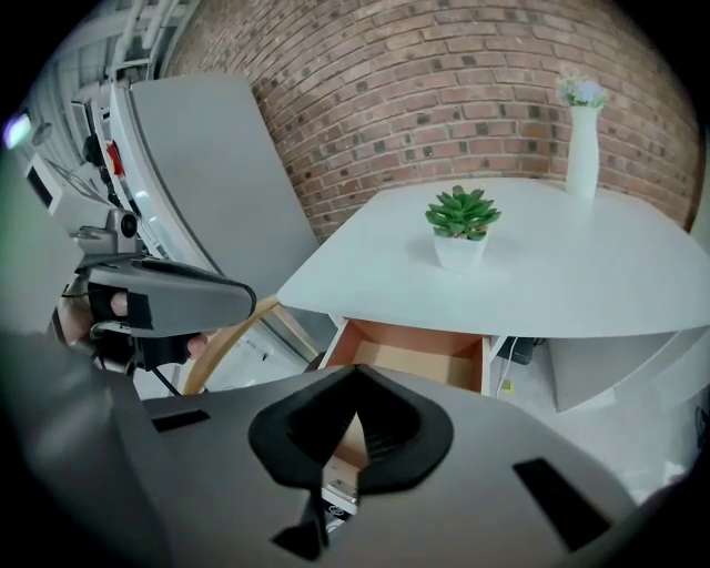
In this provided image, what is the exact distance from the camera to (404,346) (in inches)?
14.60

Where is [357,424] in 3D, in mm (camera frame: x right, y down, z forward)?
(1, 291, 284)

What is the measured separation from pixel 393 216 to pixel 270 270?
54.2cm

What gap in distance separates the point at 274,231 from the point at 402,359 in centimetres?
68.0

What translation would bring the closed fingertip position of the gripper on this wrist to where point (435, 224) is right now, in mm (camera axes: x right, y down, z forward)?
(88, -113, 52)

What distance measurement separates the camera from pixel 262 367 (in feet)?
3.33

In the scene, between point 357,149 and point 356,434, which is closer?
point 356,434

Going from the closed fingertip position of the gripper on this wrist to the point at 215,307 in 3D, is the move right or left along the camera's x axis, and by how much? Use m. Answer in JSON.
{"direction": "left", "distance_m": 0.076}

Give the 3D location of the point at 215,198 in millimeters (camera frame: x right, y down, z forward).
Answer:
(-478, -287, 430)

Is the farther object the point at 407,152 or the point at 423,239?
the point at 407,152

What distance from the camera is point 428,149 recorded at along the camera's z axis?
472 mm

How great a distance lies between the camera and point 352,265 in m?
0.26

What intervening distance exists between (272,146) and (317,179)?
0.26 m

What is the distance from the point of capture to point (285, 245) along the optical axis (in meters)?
0.72

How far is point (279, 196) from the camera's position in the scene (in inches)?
25.99

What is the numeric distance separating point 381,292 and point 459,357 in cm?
28.1

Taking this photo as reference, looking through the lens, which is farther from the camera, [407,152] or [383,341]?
[407,152]

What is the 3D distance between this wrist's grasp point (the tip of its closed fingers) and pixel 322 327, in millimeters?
891

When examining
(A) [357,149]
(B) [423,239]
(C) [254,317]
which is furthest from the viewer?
(A) [357,149]

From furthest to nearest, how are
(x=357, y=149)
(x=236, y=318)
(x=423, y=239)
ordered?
(x=357, y=149) > (x=423, y=239) > (x=236, y=318)

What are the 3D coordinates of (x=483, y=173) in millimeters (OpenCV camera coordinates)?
(445, -386, 446)

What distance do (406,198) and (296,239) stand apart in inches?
21.27

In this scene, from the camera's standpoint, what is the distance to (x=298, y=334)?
1.510ft

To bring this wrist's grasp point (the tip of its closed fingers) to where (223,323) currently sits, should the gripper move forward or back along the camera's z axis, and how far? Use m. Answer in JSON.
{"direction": "back", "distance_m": 0.019}

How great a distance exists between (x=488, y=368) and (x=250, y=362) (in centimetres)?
141.2

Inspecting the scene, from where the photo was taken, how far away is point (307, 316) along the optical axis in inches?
33.32

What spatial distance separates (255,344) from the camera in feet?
3.28
